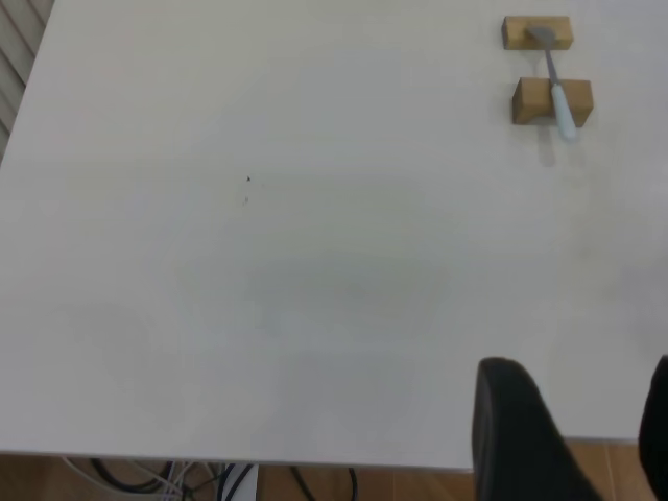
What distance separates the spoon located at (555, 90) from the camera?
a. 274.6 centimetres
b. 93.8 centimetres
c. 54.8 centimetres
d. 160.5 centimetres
c

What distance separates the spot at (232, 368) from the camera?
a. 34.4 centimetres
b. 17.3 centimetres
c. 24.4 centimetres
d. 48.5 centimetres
d

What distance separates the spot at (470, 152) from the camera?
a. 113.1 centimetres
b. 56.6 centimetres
b

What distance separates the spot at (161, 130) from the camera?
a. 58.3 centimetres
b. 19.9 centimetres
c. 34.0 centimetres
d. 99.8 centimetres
a

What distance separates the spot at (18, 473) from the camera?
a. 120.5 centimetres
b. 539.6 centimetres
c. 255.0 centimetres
a

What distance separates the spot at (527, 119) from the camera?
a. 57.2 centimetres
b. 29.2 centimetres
a

